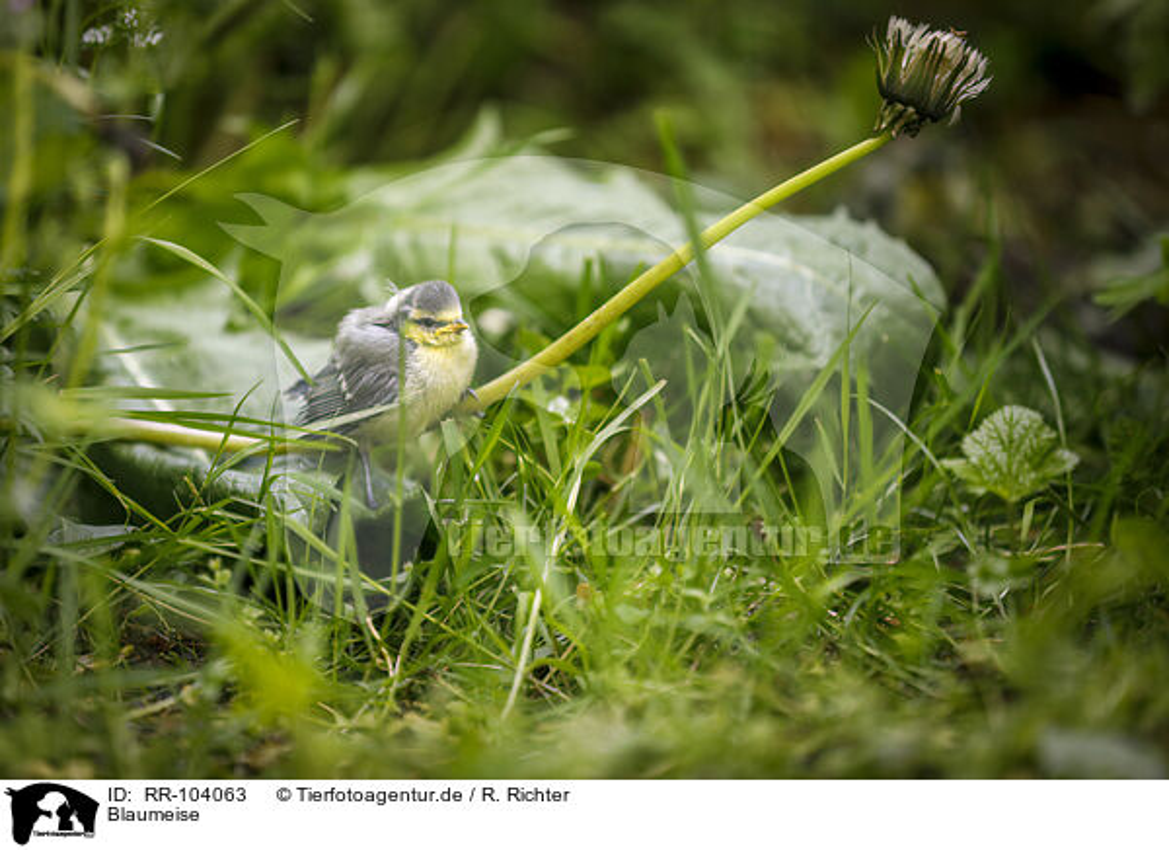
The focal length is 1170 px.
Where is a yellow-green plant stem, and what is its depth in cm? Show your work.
Location: (544, 355)
Endpoints: (117, 437), (889, 139)
Apparent size = sqrt((889 - 117)^2 + (437 - 139)^2) = 828 px
Physical size: about 25.3 cm
Depth = focal length * physical size / apparent size = 1170 * 25.3 / 828 = 35.8 cm
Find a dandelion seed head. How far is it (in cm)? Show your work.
Location: (924, 75)
Endpoints: (877, 117), (967, 43)
Apparent size = sqrt((967 - 877)^2 + (117 - 43)^2) = 117 px
Physical size: about 3.2 cm
Depth = focal length * physical size / apparent size = 1170 * 3.2 / 117 = 32.0 cm
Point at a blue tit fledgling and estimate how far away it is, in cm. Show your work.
Location: (392, 369)
Endpoints: (330, 429), (460, 305)
Apparent size = sqrt((460 - 330)^2 + (429 - 305)^2) = 180 px
Physical size: about 5.4 cm
Depth = focal length * physical size / apparent size = 1170 * 5.4 / 180 = 35.1 cm
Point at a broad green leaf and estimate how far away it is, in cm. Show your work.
Location: (1012, 455)
Endpoints: (943, 463), (1074, 453)
Apparent size = sqrt((1074 - 943)^2 + (463 - 453)^2) = 131 px
Physical size: about 4.1 cm
Depth = focal length * physical size / apparent size = 1170 * 4.1 / 131 = 36.6 cm
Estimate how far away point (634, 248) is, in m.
0.443
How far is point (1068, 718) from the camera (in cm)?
27.6
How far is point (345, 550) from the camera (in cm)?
34.6
